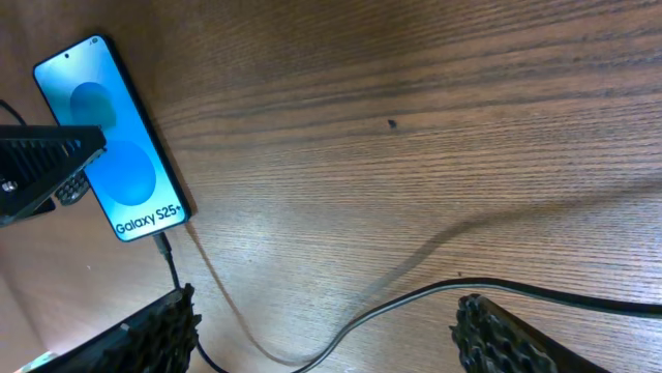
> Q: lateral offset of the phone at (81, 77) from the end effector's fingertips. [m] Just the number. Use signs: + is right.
-0.200
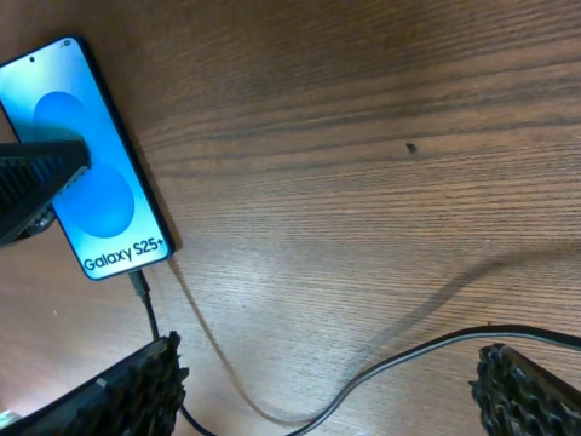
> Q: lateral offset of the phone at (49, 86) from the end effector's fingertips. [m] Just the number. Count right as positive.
-0.193
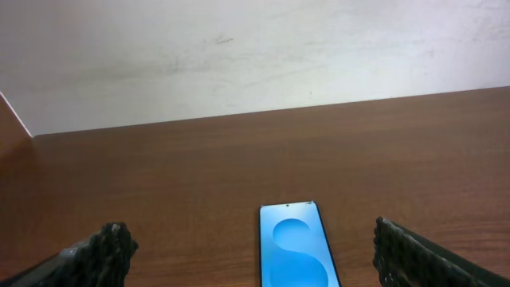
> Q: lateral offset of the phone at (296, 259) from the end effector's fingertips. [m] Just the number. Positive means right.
+0.043
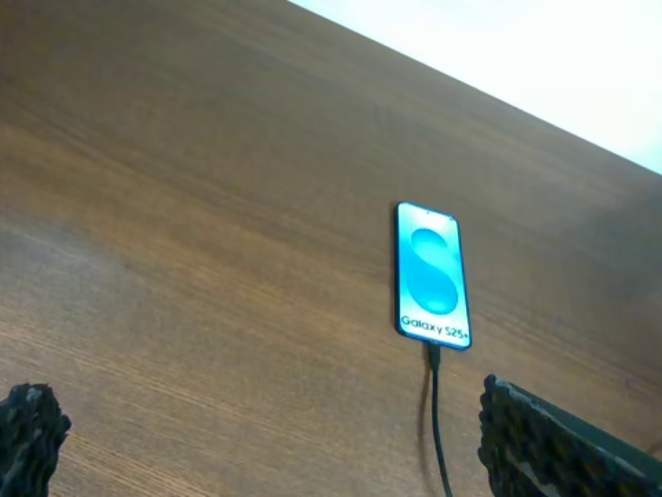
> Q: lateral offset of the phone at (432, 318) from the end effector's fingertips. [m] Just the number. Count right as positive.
+0.148
